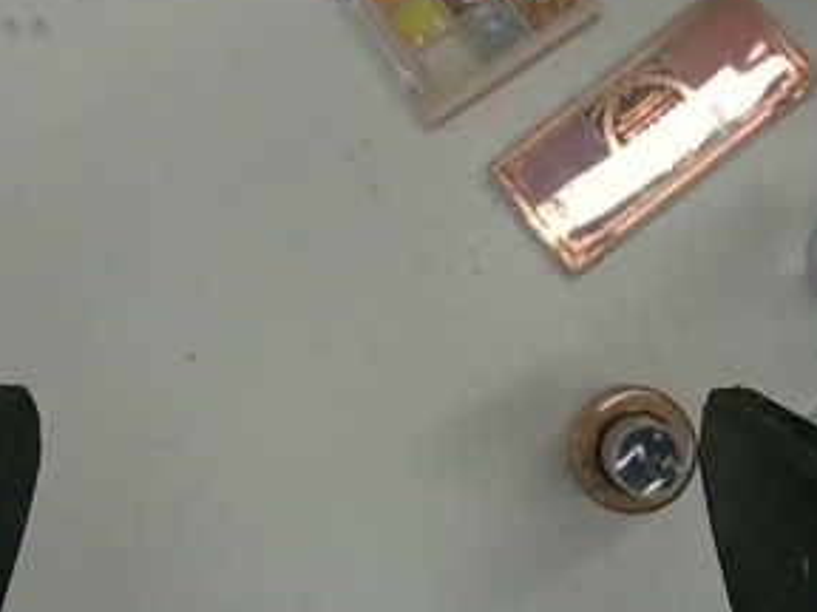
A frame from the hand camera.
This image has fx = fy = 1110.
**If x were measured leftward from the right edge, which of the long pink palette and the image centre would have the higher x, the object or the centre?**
the centre

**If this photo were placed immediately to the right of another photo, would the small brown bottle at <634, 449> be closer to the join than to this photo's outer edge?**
no

